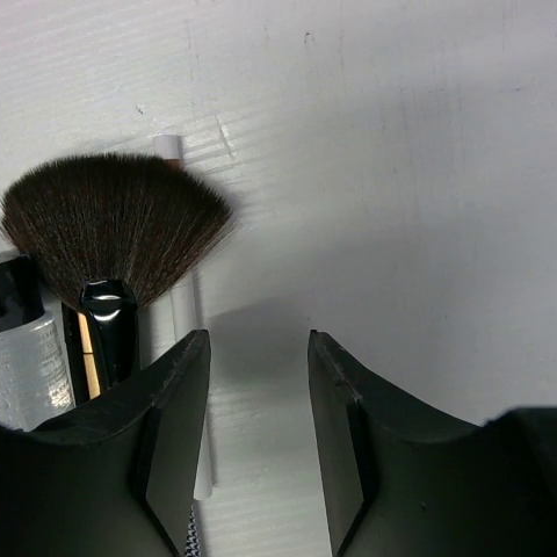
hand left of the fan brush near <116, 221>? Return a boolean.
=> False
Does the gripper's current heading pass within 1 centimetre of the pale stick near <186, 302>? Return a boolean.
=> False
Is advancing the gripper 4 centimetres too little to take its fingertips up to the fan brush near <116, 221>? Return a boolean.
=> False
